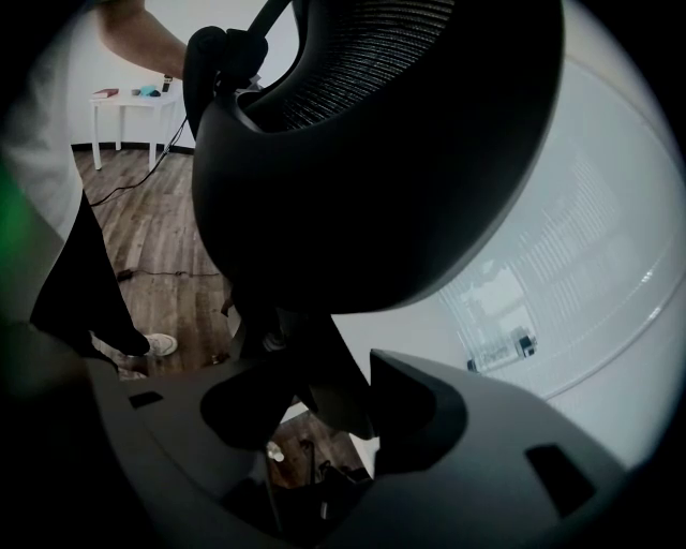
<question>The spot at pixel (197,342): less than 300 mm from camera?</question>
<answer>no</answer>
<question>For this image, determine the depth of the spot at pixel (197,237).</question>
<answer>1023 mm</answer>
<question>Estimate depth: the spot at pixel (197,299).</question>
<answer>825 mm</answer>
